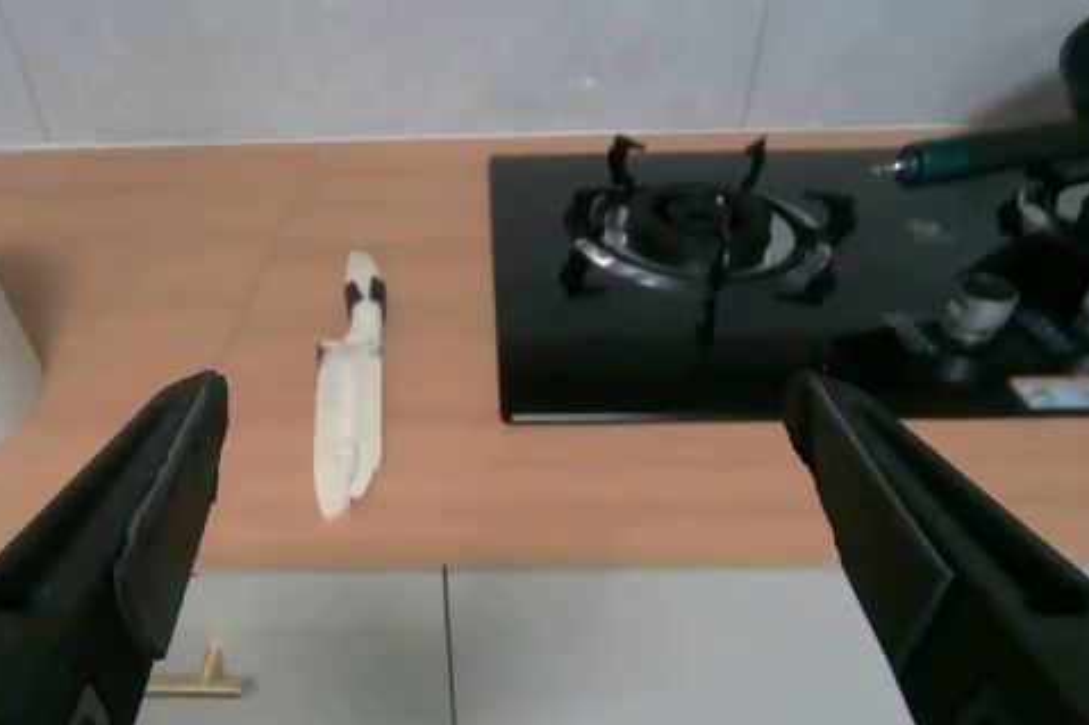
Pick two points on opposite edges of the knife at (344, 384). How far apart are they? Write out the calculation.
True size ≈ 3.9 cm
Endpoints: (316, 384), (380, 386)
Apparent size = √((380 − 316)² + (386 − 384)²) = 64 px
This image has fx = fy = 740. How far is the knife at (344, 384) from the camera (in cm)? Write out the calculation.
Depth = focal length × true size ÷ apparent size = 740 × 3.9 ÷ 64 = 45.1 cm
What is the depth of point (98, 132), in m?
0.856
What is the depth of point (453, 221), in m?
0.612
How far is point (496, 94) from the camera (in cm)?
82.5
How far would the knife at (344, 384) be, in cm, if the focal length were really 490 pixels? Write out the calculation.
Depth = focal length × true size ÷ apparent size = 490 × 3.9 ÷ 64 = 29.9 cm
